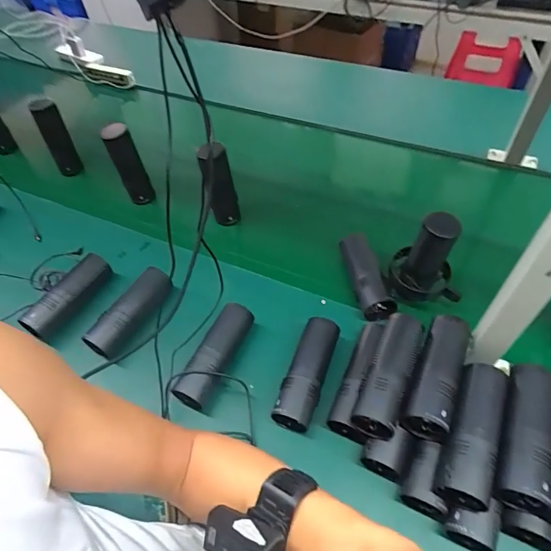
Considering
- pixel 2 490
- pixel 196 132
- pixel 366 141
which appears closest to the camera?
pixel 2 490

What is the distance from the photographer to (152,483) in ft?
1.117

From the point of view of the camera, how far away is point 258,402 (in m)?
0.603

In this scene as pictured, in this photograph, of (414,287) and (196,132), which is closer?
(414,287)

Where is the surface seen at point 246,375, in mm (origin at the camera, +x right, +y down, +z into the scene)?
(-45, 156, 629)

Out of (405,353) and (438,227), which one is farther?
(438,227)

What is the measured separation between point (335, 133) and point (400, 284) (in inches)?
21.50

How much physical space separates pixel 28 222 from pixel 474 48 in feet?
8.083

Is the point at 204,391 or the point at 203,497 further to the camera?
the point at 204,391

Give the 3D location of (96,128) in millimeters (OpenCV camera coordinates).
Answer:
(-598, -492, 1349)

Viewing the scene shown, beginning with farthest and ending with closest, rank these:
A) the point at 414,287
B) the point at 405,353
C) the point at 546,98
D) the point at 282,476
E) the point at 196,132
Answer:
the point at 196,132
the point at 546,98
the point at 414,287
the point at 405,353
the point at 282,476

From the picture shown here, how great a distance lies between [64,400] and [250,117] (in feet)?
3.351

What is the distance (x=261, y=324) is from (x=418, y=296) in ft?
0.860

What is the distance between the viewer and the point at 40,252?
2.639ft

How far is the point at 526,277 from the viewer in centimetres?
43.5

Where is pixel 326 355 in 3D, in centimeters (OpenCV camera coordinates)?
(7.5, 11.6, 58.5)

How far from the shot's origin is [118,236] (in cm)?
83.6

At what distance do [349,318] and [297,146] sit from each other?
0.669 m

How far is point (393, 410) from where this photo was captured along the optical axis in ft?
1.573

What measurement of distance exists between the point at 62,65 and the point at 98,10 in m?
1.013

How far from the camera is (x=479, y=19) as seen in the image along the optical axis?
4.768 ft

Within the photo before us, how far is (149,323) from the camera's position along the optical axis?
64.4 cm

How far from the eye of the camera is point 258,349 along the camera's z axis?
654 mm
